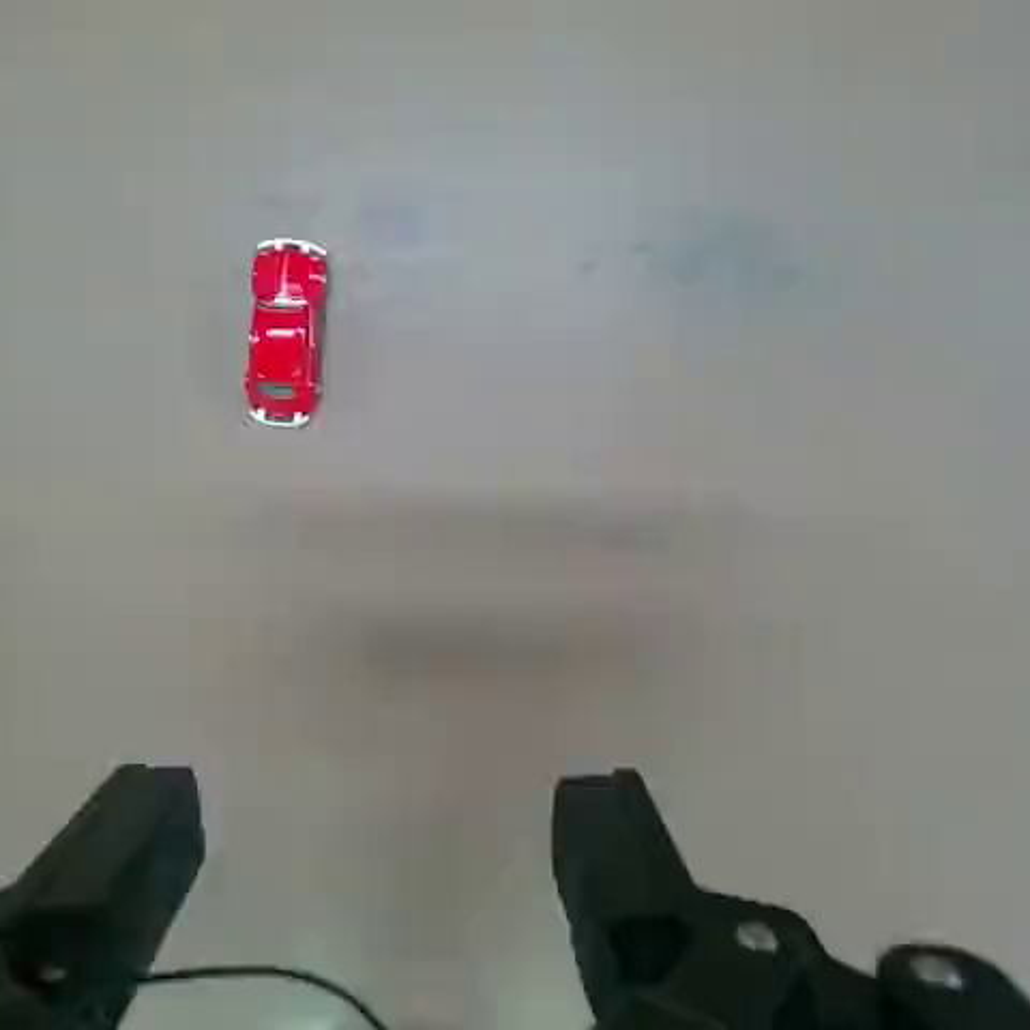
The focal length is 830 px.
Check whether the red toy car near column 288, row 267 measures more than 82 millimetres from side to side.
no
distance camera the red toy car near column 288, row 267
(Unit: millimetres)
508
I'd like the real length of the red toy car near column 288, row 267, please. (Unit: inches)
4.6
